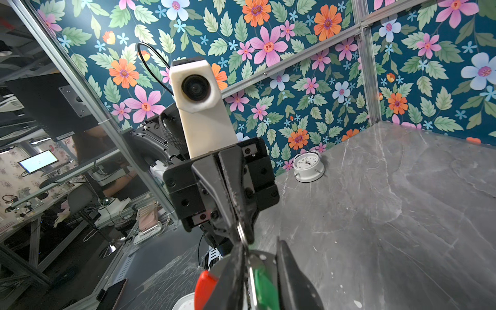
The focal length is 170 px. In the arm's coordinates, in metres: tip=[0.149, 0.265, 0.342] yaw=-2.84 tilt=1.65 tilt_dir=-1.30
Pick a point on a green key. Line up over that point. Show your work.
Green key: pixel (264, 287)
Spot straight below the gripper: (258, 248)
Gap right in the picture ≈ 0.005 m
Gap up in the picture ≈ -0.022 m
Picture right, in the arm's axes = (cos(yaw), sin(yaw)) = (cos(-2.84), sin(-2.84)) = (-0.955, -0.297)
Picture up, in the arm's axes = (-sin(yaw), cos(yaw)) = (0.297, -0.955)
Move = gap right * picture right + gap up * picture up = 0.005 * (-0.955, -0.297) + (-0.022) * (0.297, -0.955) = (-0.011, 0.020) m
Goal = tip + move = (0.149, 0.265) + (-0.011, 0.020) = (0.138, 0.285) m
Length of the move = sqrt((-0.011)^2 + 0.020^2) = 0.023 m
Lined up already (within 0.02 m)? 0.023 >= 0.02, so no
